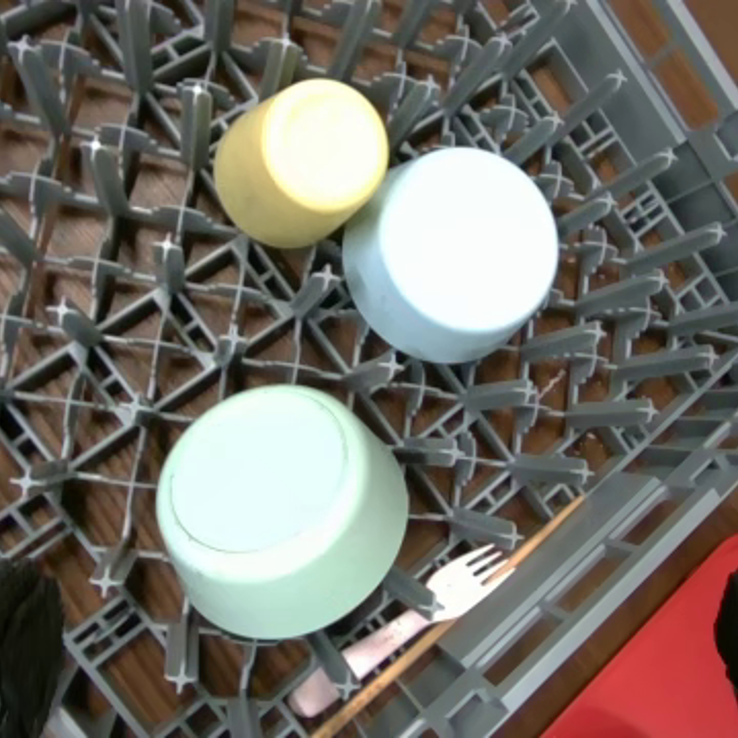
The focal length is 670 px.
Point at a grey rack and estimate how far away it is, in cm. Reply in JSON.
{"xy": [9, 300], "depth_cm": 35.1}
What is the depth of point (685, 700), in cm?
45.0
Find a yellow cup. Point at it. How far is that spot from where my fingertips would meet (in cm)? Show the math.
Where the fingertips would meet: at (382, 605), depth ~ 9.5 cm
Yellow cup: at (304, 146), depth ~ 28.5 cm
Forward = object depth - fingertip depth = 28.5 - 9.5 = 19.0 cm
Right of the fingertips ~ -3.6 cm
Down from the fingertips ~ -13.0 cm
Straight-line distance = sqrt(forward**2 + right**2 + down**2) = sqrt(19.0**2 + (-3.6)**2 + (-13.0)**2) = 23.3 cm
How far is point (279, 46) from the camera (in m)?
0.323
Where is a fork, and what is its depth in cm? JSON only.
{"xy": [474, 575], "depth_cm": 34.6}
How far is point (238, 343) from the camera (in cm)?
36.8
